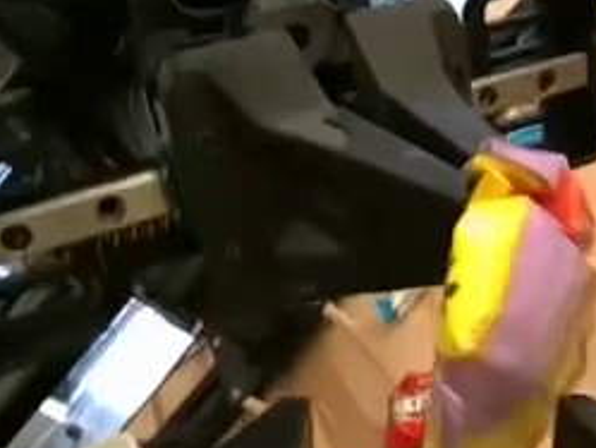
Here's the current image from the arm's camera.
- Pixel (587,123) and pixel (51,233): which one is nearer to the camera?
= pixel (51,233)
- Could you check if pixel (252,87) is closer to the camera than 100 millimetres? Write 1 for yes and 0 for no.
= 0
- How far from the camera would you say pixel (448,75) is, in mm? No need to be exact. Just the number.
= 178
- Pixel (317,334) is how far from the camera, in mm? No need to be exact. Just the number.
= 672
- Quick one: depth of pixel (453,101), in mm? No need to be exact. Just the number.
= 158
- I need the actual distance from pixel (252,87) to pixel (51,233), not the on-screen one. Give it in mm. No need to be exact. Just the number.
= 54
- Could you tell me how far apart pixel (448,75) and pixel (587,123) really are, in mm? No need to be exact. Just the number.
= 69
